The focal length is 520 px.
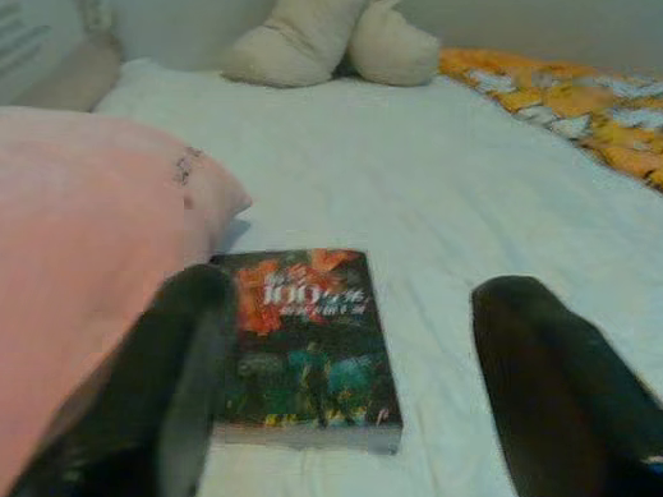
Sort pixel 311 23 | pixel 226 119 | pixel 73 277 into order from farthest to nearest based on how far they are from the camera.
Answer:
pixel 311 23, pixel 226 119, pixel 73 277

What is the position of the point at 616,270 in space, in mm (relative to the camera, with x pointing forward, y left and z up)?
(522, -281, -22)

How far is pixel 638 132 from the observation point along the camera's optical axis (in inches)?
36.37

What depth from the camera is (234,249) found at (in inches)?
19.47

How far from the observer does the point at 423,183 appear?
68.4cm

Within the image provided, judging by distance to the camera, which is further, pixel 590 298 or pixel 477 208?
pixel 477 208

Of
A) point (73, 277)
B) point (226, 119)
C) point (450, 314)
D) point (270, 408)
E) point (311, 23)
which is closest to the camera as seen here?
point (73, 277)

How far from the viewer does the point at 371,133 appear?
33.25 inches

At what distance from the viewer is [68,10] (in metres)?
0.913

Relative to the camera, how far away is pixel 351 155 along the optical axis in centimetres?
75.6

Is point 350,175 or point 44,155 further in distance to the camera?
point 350,175

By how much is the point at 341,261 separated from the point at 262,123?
0.474 metres

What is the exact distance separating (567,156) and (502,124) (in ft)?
0.532

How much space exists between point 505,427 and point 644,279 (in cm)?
50.3

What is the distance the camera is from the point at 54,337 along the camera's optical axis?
225mm

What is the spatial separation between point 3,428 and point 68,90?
2.545 feet

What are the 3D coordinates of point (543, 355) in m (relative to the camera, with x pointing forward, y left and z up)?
(0.077, -0.031, -0.016)

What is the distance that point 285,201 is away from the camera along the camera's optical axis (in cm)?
59.8

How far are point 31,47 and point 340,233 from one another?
562 mm

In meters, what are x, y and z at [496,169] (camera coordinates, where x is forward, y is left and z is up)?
(0.748, -0.233, 0.112)

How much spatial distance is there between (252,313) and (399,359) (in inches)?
4.42

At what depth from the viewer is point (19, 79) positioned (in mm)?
682

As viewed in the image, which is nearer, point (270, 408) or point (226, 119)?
point (270, 408)
